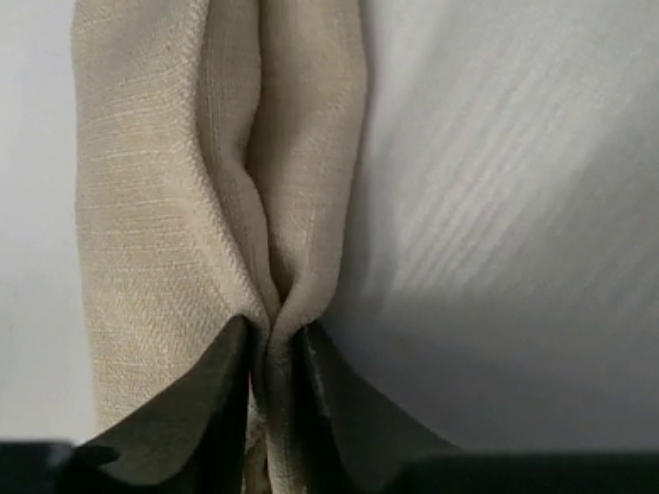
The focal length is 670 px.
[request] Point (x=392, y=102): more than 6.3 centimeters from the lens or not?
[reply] Yes
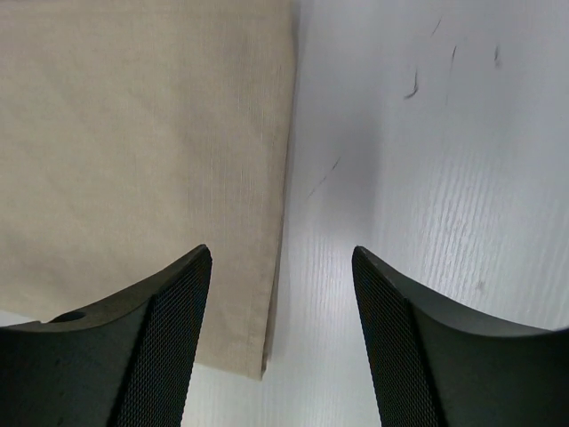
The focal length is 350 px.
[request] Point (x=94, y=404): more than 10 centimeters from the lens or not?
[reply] No
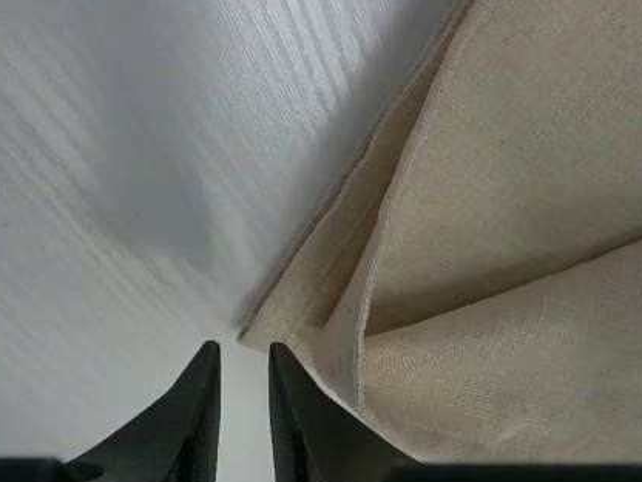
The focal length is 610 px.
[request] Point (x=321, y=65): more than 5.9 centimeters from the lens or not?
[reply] Yes
